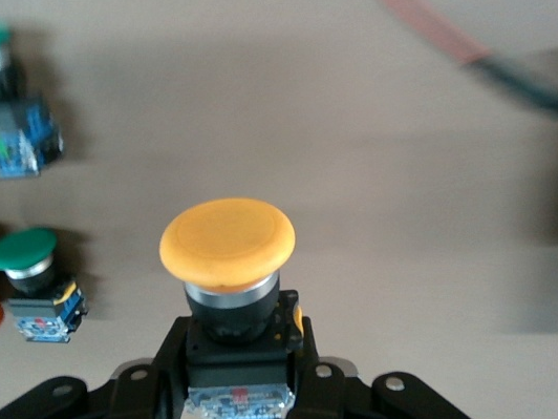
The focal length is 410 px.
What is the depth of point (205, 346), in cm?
12.7
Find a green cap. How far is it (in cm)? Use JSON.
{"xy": [21, 249], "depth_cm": 25.9}
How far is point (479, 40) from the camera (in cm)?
19.9
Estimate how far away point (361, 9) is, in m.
0.20
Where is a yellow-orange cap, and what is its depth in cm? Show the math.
Pixel: (224, 244)
Endpoints: (161, 245), (294, 245)
Size in pixels = 294 − 161 = 133 px
True size ≈ 3.8 cm
Distance = focal length × true size / size in pixels = 410 × 3.8 / 133 = 11.7 cm
